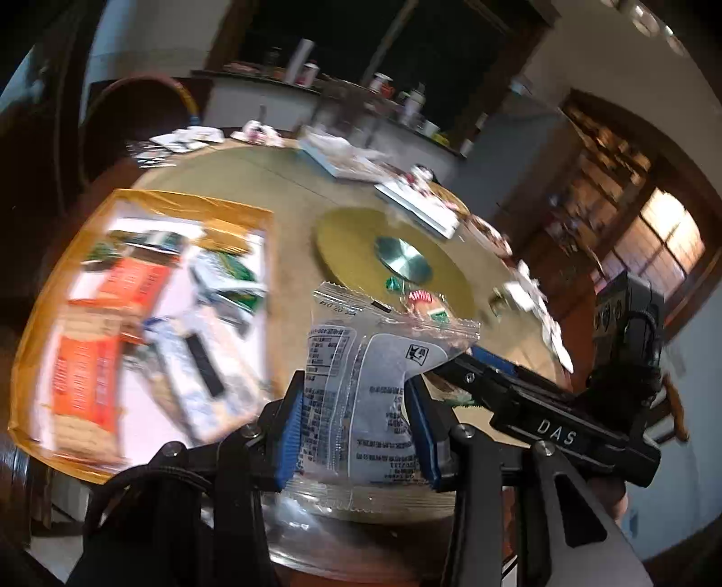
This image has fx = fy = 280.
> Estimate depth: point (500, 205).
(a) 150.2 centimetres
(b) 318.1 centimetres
a
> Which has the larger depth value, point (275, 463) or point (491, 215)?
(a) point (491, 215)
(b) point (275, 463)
a
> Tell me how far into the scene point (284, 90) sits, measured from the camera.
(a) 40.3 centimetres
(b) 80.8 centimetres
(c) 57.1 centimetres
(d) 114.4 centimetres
d
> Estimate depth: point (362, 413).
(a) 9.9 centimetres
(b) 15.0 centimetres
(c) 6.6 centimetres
a
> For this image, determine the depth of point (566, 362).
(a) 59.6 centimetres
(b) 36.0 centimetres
a
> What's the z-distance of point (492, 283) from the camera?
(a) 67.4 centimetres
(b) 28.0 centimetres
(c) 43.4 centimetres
a
